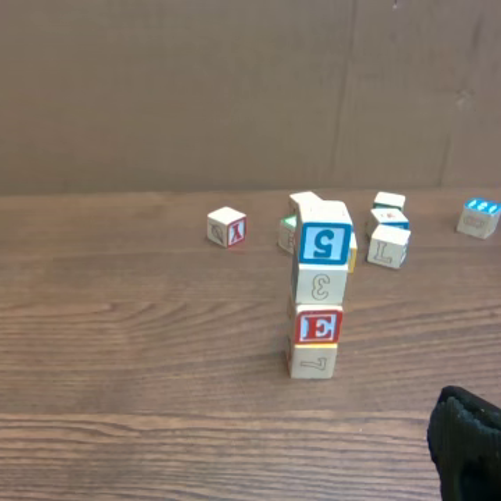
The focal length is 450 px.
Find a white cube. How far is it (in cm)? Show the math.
Location: (482, 210)
Opposite edges: (474, 235), (485, 201)
Size in pixels = √((485 − 474)² + (235 − 201)²) = 36 px
True size ≈ 3.8 cm
Distance from the camera = focal length × true size / size in pixels = 450 × 3.8 / 36 = 47.5 cm
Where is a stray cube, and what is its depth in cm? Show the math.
Location: (388, 244)
Opposite edges: (384, 264), (392, 226)
Size in pixels = √((392 − 384)² + (264 − 226)²) = 39 px
True size ≈ 3.8 cm
Distance from the camera = focal length × true size / size in pixels = 450 × 3.8 / 39 = 43.8 cm
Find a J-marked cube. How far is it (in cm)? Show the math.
Location: (224, 220)
Opposite edges: (226, 208), (226, 247)
Size in pixels = 247 − 208 = 39 px
True size ≈ 4.1 cm
Distance from the camera = focal length × true size / size in pixels = 450 × 4.1 / 39 = 47.3 cm
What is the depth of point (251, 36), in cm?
53.0
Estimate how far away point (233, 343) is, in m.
0.355
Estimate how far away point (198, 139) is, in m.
0.599
